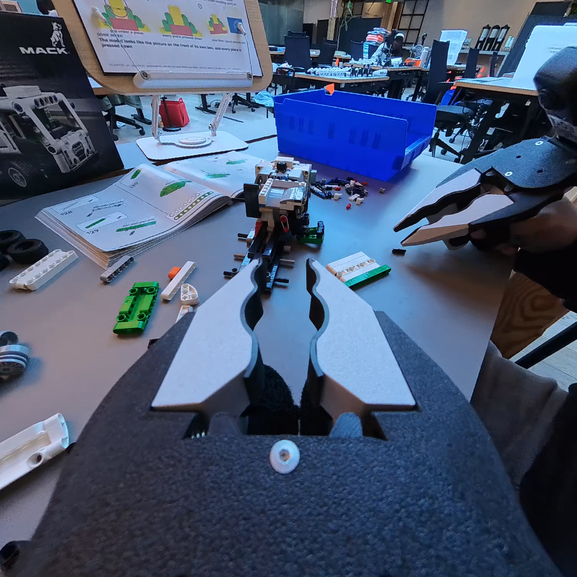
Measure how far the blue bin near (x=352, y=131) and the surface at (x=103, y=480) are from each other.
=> About 21.1 inches apart.
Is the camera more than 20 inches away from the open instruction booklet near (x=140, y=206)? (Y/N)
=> N.
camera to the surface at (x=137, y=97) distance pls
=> Approximately 116.7 inches.
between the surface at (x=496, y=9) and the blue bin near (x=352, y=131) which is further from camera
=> That's the surface at (x=496, y=9).
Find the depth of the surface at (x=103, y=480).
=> It's roughly 1.9 inches from the lens.
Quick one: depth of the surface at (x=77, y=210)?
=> Estimated at 13.1 inches.
